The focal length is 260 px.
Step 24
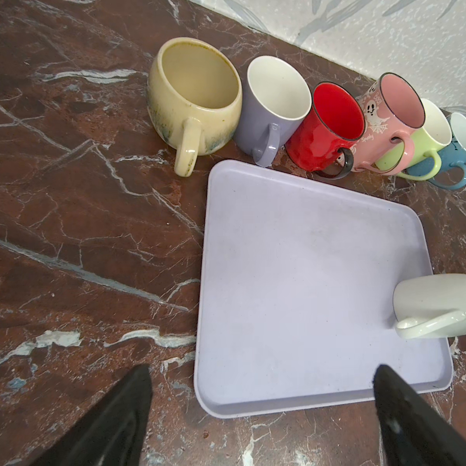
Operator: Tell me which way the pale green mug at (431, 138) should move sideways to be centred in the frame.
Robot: Left.
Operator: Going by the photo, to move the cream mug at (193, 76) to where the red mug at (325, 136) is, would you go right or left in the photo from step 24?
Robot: Right.
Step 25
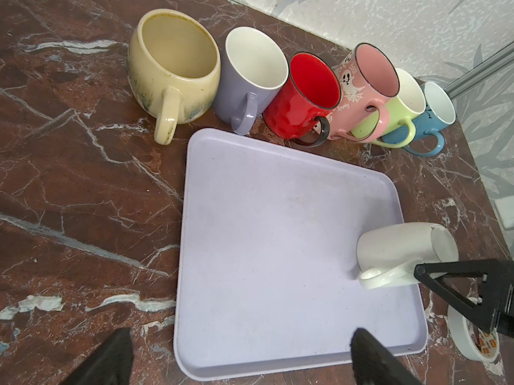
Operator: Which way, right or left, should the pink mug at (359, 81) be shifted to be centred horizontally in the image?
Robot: Left.
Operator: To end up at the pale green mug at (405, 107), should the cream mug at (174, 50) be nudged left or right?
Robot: Right.
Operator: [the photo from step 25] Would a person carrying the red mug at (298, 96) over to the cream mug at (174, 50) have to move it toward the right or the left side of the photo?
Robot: Left.
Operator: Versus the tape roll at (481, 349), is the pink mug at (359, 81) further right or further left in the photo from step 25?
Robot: Left.
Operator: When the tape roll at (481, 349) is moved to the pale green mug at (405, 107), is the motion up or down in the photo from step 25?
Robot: Up.
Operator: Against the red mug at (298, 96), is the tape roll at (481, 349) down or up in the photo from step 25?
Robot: Down.
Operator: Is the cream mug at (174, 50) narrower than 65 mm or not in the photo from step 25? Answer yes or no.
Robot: No.
